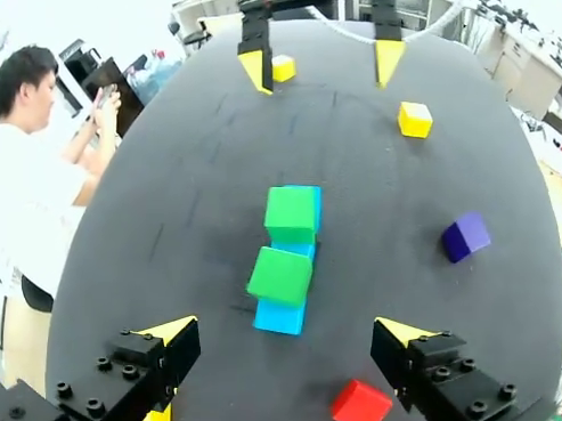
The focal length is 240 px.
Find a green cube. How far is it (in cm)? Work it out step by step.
Position in the image: (279, 280)
Edges: (253, 269), (307, 283)
Span in pixels = √((307 - 253)² + (283 - 269)²) = 56 px
Actual span ≈ 3.3 cm
Distance = focal length · actual span / span in pixels = 240 · 3.3 / 56 = 14.1 cm
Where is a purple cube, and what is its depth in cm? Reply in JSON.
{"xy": [467, 234], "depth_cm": 15.5}
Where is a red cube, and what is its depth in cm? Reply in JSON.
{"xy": [360, 405], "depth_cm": 12.3}
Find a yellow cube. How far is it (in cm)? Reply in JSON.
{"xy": [414, 119], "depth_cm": 21.3}
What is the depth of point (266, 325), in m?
0.15
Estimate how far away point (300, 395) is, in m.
0.16
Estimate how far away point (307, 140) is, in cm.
25.4
